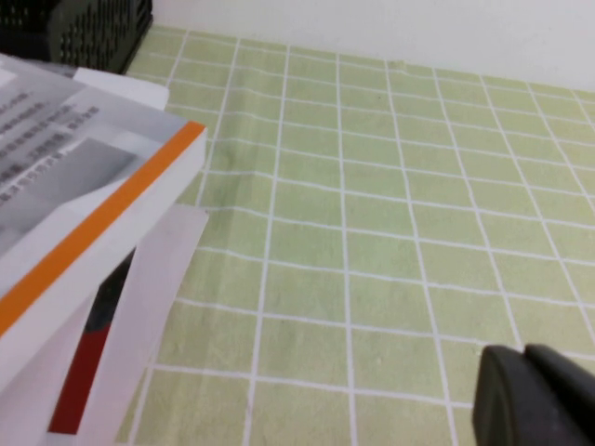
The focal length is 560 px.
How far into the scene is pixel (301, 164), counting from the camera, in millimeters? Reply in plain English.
Relative to the camera, pixel (301, 164) sits at a depth of 377 millimeters.
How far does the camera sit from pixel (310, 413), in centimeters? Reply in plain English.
The z-distance from the camera to pixel (310, 413) is 24.6 centimeters.
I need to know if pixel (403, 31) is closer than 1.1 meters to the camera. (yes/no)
yes
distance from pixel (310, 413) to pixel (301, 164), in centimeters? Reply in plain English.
The actual distance between pixel (310, 413) and pixel (301, 164) is close to 18.0 centimeters.
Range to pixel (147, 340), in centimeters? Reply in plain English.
From where the picture was taken, pixel (147, 340) is about 24.7 centimeters away.
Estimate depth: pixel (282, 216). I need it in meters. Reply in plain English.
Looking through the camera, pixel (282, 216) is about 0.337 meters away.
